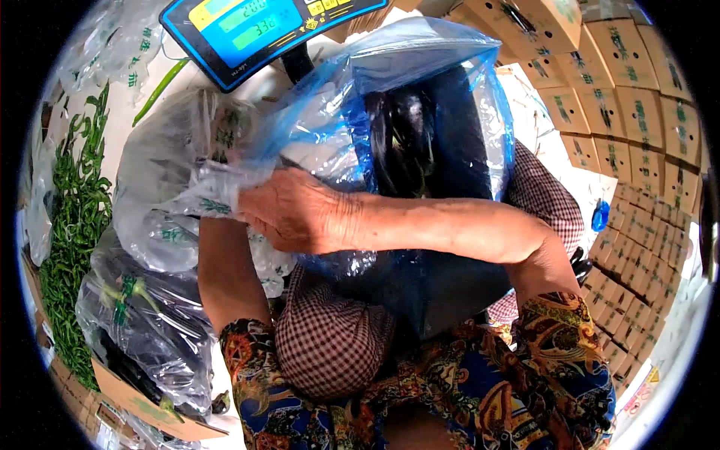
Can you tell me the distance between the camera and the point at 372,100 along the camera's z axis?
0.991 feet

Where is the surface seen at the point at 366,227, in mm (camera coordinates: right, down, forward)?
(0, 1, 196)

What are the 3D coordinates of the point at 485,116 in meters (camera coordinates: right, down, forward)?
(0.155, -0.144, 0.246)

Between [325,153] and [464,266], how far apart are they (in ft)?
0.742

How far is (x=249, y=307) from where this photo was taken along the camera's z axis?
0.239 m

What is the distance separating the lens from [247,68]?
0.608 feet

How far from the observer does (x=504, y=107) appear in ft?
0.879

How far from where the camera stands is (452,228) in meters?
0.197

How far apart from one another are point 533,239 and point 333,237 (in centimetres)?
19.7

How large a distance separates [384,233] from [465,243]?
7.7 centimetres

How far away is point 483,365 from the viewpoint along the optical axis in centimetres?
19.1

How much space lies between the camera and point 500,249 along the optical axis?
19.6 cm

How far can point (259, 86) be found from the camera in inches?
16.64

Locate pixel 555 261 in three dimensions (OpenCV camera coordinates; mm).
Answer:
(191, 35, 174)

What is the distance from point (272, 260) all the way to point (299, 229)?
0.572 feet

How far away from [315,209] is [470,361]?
228 millimetres

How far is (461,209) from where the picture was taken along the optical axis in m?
0.202
